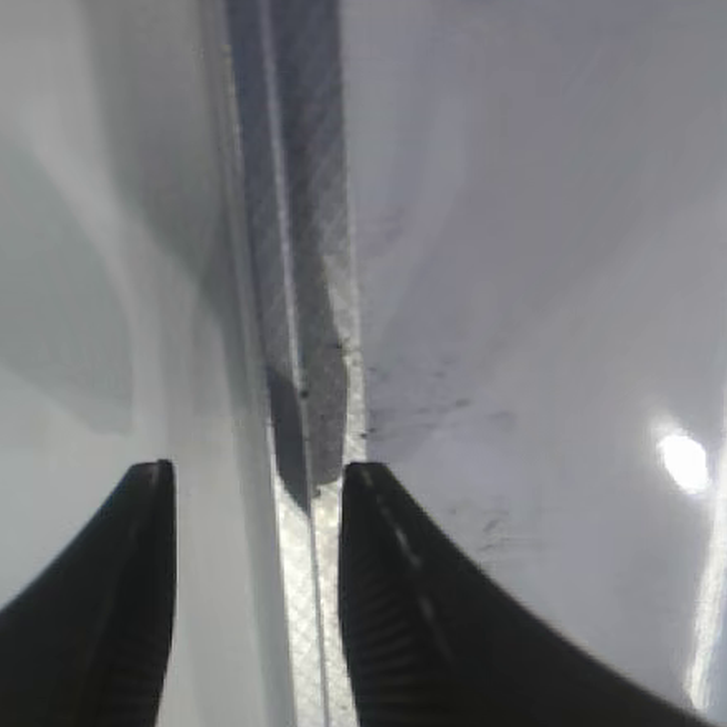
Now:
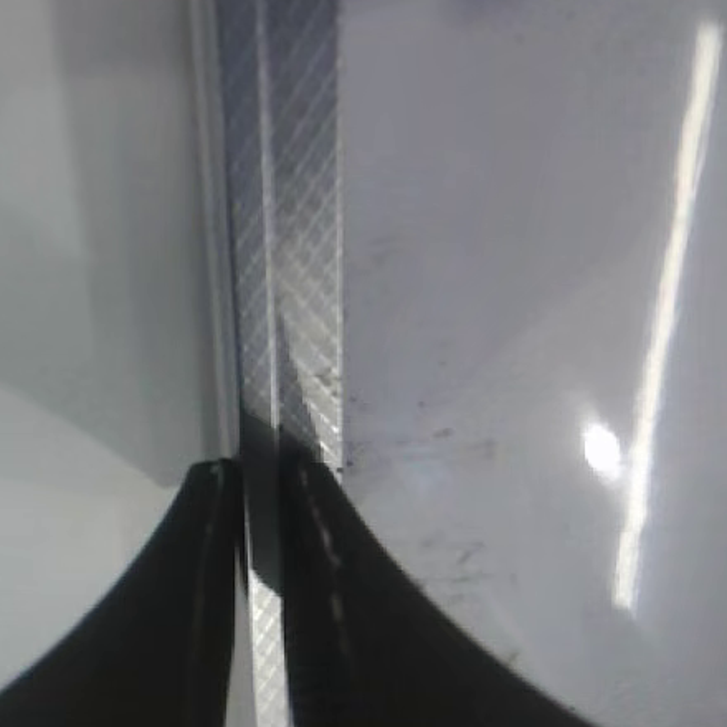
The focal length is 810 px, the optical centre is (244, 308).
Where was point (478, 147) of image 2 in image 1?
[491, 133]
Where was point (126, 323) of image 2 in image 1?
[165, 298]
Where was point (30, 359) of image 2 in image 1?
[79, 330]
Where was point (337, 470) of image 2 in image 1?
[363, 436]
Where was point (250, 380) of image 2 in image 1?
[271, 347]
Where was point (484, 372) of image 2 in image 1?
[504, 348]
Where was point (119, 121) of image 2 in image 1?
[157, 113]
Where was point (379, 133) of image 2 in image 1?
[395, 120]
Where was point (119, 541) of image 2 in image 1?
hidden
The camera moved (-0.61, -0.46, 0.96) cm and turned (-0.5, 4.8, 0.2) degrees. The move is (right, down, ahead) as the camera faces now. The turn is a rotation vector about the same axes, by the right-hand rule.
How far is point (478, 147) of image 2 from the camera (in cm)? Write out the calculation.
In image 1: (491, 133)
Lens distortion: small
With the camera's turn undone = (491, 133) rotated by (0.5, -4.8, -0.2) degrees = (418, 129)
Disparity in x = 418 - 478 = -60 px
Pixels from centre = 418 - 244 = 174 px
Depth = (focal length × move right - pixels from centre × move ahead) / disparity = (810 × (-0.61) - 174 × 0.96) / (-60) = (-494.1 - 167.04) / (-60) = -661.14 / (-60) = 11.0 cm
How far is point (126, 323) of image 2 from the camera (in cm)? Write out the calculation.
In image 1: (165, 298)
Lens distortion: small
With the camera's turn undone = (165, 298) rotated by (0.5, -4.8, -0.2) degrees = (96, 291)
Disparity in y = 291 - 323 = -32 px
Pixels from centre = 291 - 308 = -17 px
Depth = (focal length × move down - pixels from centre × move ahead) / disparity = (810 × (-0.46) - (-17) × 0.96) / (-32) = (-372.6 - (-16.32)) / (-32) = -356.28 / (-32) = 11.1 cm
